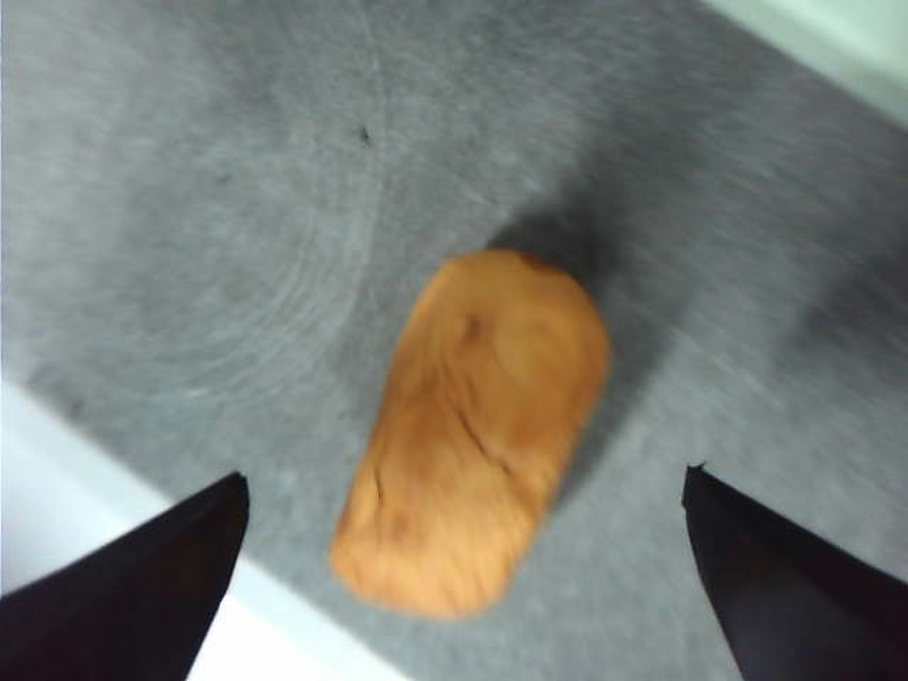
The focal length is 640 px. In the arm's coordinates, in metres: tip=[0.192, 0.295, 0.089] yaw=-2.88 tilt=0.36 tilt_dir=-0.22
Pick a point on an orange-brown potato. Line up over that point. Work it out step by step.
Orange-brown potato: pixel (502, 355)
Where the gripper would land: (486, 470)
Error right in the picture ≈ 0.001 m
Error up in the picture ≈ 0.024 m
Picture right, in the arm's axes = (cos(yaw), sin(yaw)) = (cos(-2.88), sin(-2.88)) = (-0.966, -0.259)
Picture up, in the arm's axes = (-sin(yaw), cos(yaw)) = (0.259, -0.966)
Move = error right * picture right + error up * picture up = 0.001 * (-0.966, -0.259) + 0.024 * (0.259, -0.966) = (0.005, -0.023) m
Target = tip + move = (0.192, 0.295) + (0.005, -0.023) = (0.197, 0.272) m
Length of the move = sqrt(0.005^2 + (-0.023)^2) = 0.024 m
Lined up already (within 0.02 m)? 0.024 >= 0.02, so no
